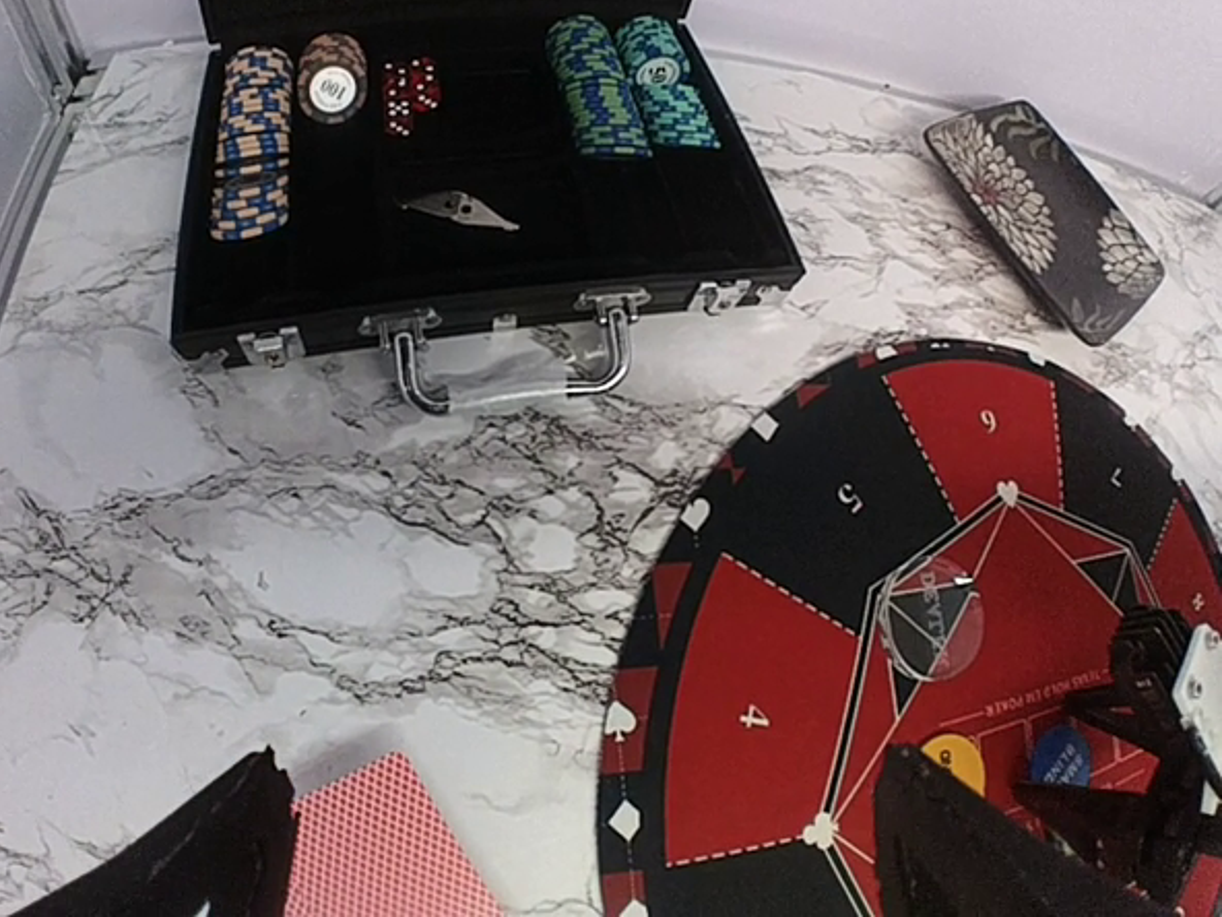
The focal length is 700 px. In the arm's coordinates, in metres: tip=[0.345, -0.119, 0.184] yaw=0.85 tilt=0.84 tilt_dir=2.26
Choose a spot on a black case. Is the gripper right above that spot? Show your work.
Black case: at (673, 224)
Spot straight below the gripper: (503, 744)
Offset right in the image ≈ 0.077 m
Offset up in the image ≈ 0.238 m
Image right, in the arm's axes = (cos(yaw), sin(yaw)) = (cos(0.85), sin(0.85)) = (0.660, 0.751)
Image up, in the arm's axes = (-sin(yaw), cos(yaw)) = (-0.751, 0.660)
Move = offset right × image right + offset up × image up = 0.077 × (0.660, 0.751) + 0.238 × (-0.751, 0.660) = (-0.128, 0.215) m
New position = tip + move = (0.345, -0.119) + (-0.128, 0.215) = (0.217, 0.096) m
Distance to move = √((-0.128)² + 0.215²) = 0.250 m
Lined up (within 0.02 m)? 0.250 ≥ 0.02, so no
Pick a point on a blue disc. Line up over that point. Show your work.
Blue disc: at (1064, 756)
Spot straight below the gripper: (503, 744)
Offset right in the image ≈ 0.287 m
Offset up in the image ≈ -0.038 m
Image right, in the arm's axes = (cos(yaw), sin(yaw)) = (cos(0.85), sin(0.85)) = (0.660, 0.751)
Image up, in the arm's axes = (-sin(yaw), cos(yaw)) = (-0.751, 0.660)
Move = offset right × image right + offset up × image up = 0.287 × (0.660, 0.751) + (-0.038) × (-0.751, 0.660) = (0.218, 0.190) m
New position = tip + move = (0.345, -0.119) + (0.218, 0.190) = (0.563, 0.071) m
Distance to move = √(0.218² + 0.190²) = 0.289 m
Lined up before moving (within 0.02 m)? 0.289 ≥ 0.02, so no
